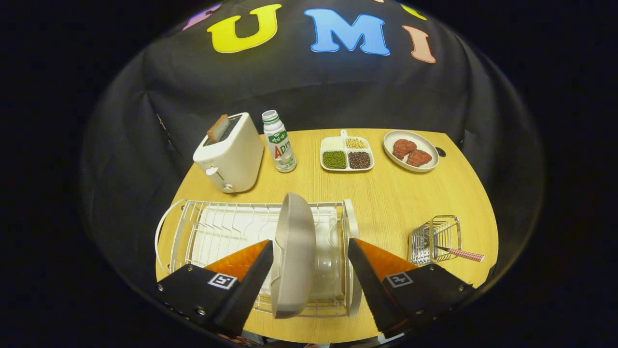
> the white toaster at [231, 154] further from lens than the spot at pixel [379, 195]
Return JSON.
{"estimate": false}
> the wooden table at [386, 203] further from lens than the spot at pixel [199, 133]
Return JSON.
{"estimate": false}
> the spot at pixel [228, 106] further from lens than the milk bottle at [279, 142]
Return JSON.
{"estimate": true}
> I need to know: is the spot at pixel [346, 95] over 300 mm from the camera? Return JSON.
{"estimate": true}
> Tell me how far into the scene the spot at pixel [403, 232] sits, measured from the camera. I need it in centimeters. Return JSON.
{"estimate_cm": 29.4}
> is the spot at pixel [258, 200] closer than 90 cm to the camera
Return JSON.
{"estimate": true}
